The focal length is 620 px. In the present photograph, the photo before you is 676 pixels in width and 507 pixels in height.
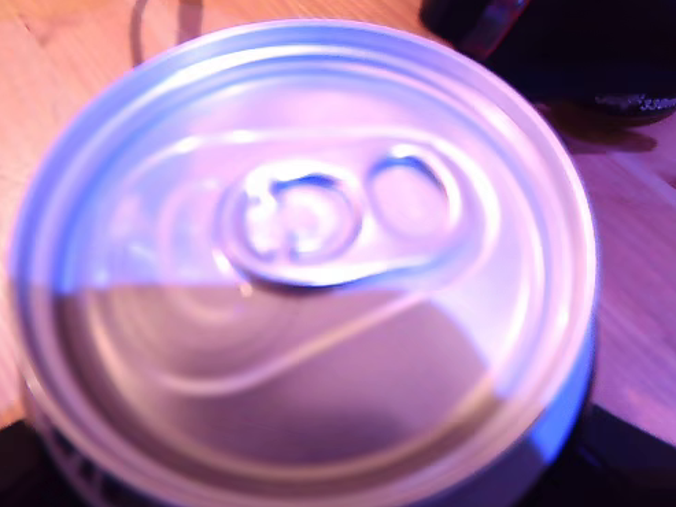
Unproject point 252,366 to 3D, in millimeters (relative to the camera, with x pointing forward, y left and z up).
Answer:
(71, 10, -13)

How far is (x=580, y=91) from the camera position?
0.544ft

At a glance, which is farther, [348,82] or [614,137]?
[614,137]

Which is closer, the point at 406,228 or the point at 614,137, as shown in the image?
the point at 406,228

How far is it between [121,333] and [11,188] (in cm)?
15.1

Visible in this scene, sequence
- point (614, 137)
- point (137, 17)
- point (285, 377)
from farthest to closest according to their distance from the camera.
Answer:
point (137, 17) → point (614, 137) → point (285, 377)

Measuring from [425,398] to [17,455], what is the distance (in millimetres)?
56

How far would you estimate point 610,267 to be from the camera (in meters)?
0.191

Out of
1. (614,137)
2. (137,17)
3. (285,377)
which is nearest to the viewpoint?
(285,377)

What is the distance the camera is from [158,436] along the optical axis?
0.066 m

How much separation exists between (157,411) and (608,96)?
0.486ft

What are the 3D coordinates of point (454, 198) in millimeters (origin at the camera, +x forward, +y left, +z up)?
(81, -15, 7)

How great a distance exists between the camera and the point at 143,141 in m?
0.085

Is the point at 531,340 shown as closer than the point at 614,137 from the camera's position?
Yes

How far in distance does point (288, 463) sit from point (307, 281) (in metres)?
0.021

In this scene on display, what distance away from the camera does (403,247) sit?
0.079 metres

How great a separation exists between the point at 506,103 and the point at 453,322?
0.033 metres

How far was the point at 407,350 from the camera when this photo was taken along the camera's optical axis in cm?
7.2

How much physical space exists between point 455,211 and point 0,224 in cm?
16.2

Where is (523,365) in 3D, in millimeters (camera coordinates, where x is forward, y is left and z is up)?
(72, -21, -13)

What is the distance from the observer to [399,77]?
3.50 inches

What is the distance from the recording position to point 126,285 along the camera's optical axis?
0.246ft

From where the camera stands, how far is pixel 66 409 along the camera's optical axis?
65 mm
